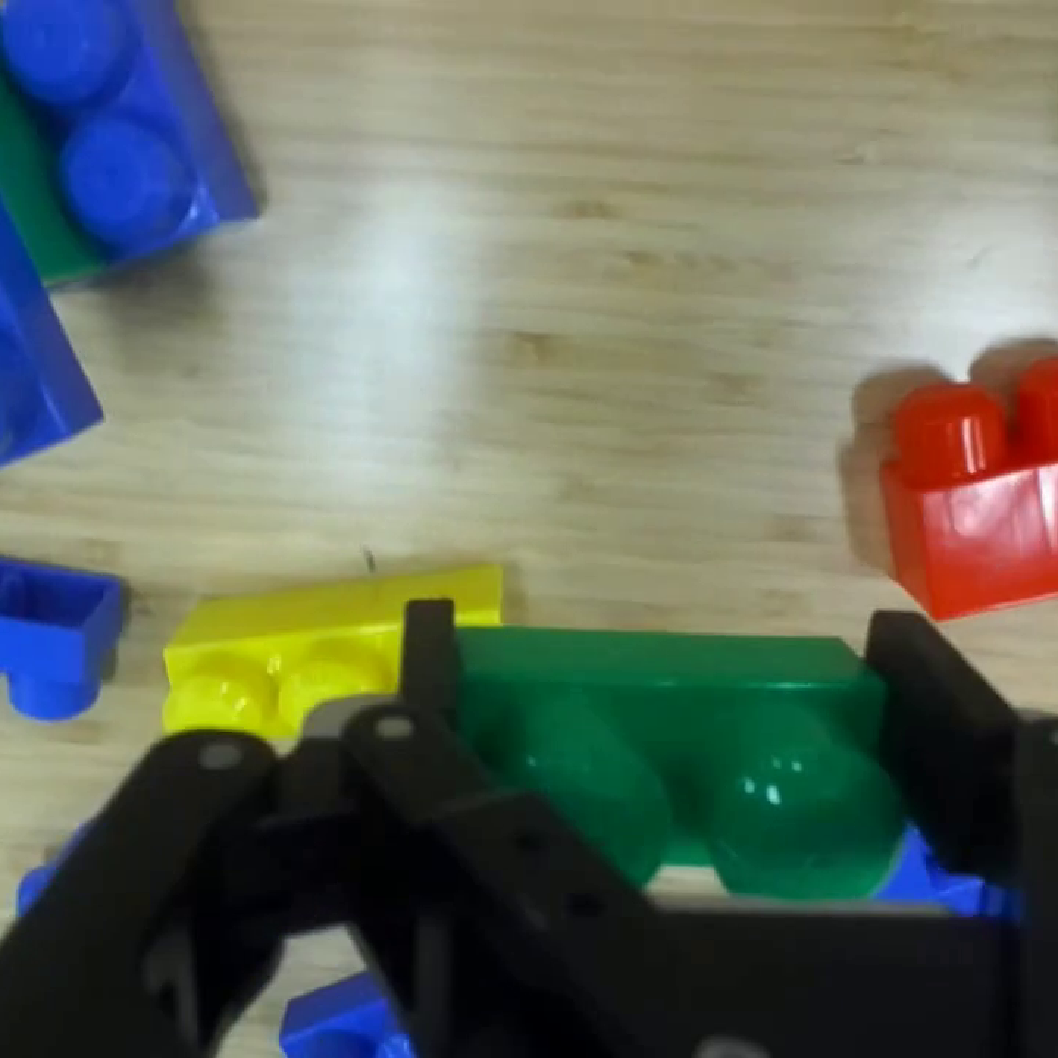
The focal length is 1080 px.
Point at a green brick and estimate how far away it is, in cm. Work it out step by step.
Pixel: (669, 691)
Edges: (679, 865), (687, 635)
Apparent span = sqrt((687 - 679)^2 + (865 - 635)^2) = 230 px
True span: about 3.2 cm
Depth = focal length * true span / apparent span = 1080 * 3.2 / 230 = 15.0 cm
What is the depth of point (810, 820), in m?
0.14
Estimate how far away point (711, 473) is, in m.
0.31
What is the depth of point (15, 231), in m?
0.22
